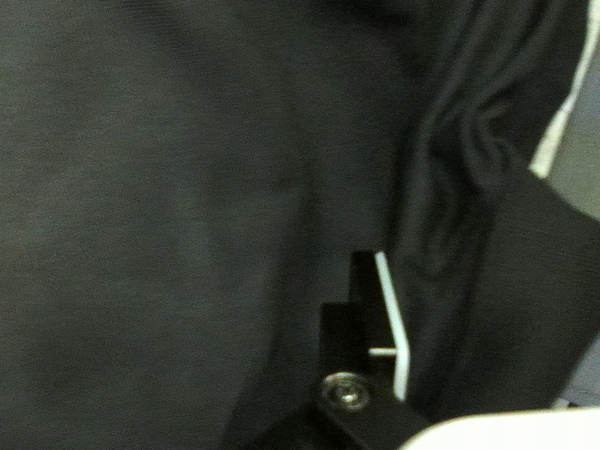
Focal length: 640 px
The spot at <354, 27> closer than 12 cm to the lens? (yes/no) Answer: no
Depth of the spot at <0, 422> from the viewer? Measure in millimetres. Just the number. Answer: 148
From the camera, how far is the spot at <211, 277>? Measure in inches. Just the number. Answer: 7.4
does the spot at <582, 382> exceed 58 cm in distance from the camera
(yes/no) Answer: no
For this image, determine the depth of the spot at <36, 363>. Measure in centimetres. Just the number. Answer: 15.3
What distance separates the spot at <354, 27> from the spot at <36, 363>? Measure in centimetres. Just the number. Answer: 13.3
